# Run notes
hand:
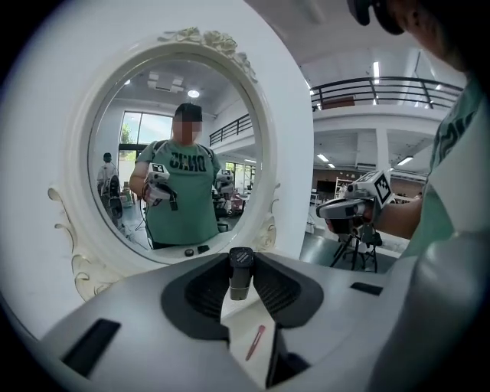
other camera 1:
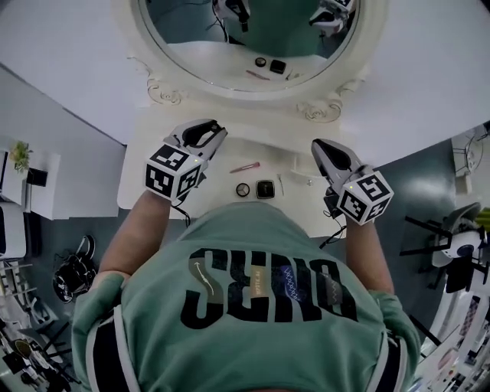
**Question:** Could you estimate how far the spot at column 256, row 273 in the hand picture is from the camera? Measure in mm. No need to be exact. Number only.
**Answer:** 101

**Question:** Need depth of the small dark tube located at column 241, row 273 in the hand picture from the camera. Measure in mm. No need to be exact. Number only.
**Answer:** 99

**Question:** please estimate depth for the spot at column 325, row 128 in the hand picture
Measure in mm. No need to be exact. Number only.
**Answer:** 2099

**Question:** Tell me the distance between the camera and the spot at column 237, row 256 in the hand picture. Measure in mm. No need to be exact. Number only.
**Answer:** 104

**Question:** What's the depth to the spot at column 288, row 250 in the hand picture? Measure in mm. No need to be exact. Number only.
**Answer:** 735

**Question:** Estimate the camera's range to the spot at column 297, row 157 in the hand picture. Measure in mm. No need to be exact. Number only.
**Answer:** 596

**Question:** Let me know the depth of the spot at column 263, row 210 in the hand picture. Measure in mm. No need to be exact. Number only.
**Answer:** 390

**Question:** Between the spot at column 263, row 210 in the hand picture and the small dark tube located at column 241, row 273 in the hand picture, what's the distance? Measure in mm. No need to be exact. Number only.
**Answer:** 300

